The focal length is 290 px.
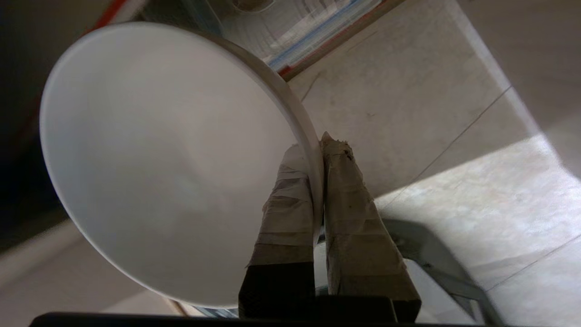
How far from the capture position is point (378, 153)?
0.710m

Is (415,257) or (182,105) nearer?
(182,105)

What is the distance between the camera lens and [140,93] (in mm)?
136

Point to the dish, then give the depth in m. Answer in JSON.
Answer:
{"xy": [167, 163], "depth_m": 0.161}

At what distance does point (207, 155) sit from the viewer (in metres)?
0.161

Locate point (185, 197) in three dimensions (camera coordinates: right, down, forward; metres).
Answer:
(-0.061, 0.019, 0.166)

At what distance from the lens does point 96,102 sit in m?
0.132

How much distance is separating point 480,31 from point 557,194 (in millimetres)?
388

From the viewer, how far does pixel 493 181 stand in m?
0.644

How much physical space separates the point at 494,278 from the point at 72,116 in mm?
902

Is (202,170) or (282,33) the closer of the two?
(202,170)

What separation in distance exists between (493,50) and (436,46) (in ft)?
0.368

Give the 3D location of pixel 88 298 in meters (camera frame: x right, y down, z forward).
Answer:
(-0.689, 0.449, 0.975)

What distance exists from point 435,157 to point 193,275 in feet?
2.105

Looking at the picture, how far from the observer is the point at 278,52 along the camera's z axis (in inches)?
16.70

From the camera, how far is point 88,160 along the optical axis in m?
0.143

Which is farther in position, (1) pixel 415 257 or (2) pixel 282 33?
(1) pixel 415 257

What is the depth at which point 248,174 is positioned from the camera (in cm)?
16.0
